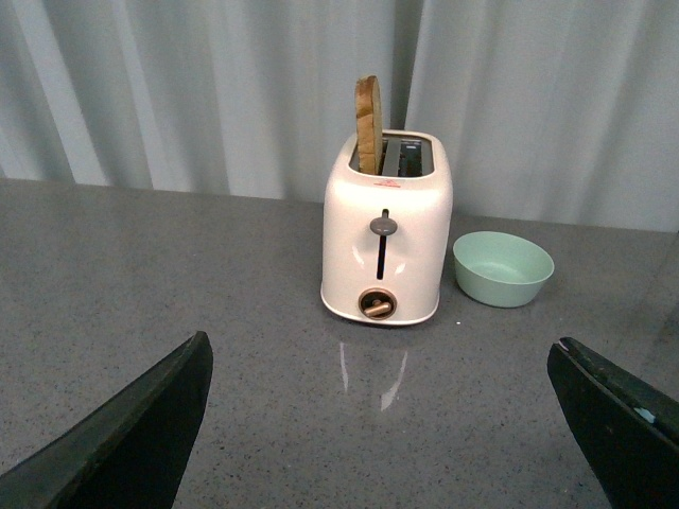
### How far does pixel (308, 457) sit from pixel (64, 363)?
Options: 264 millimetres | 537 millimetres
264 millimetres

### Which sits further from the lens, pixel (153, 157) or pixel (414, 37)?
Options: pixel (153, 157) | pixel (414, 37)
pixel (153, 157)

### Depth-wise, pixel (325, 18) or pixel (84, 396): which comes first?
Options: pixel (325, 18) | pixel (84, 396)
pixel (84, 396)

### What's the distance to pixel (308, 457) from the camera position?
Options: 132 millimetres | 209 millimetres | 331 millimetres
331 millimetres

